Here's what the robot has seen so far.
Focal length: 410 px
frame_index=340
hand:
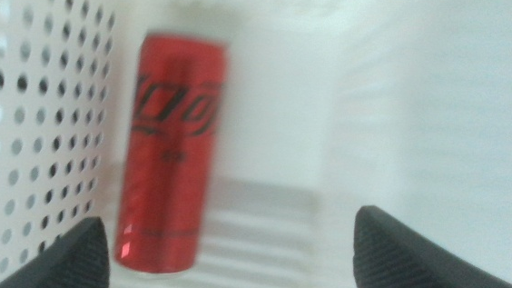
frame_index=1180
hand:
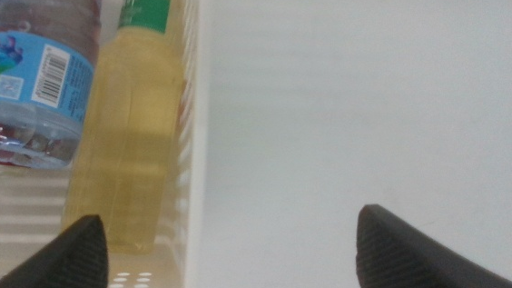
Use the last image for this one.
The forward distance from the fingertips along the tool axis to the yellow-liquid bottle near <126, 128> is 13.2 cm.
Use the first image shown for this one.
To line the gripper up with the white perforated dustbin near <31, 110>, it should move 10.2 cm left and 0.5 cm up.
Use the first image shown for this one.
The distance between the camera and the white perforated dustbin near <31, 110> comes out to 21.2 cm.
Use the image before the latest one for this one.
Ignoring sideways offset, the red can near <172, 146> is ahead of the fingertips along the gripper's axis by 11.8 cm.
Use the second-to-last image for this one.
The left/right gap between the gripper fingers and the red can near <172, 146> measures 3.2 cm left.
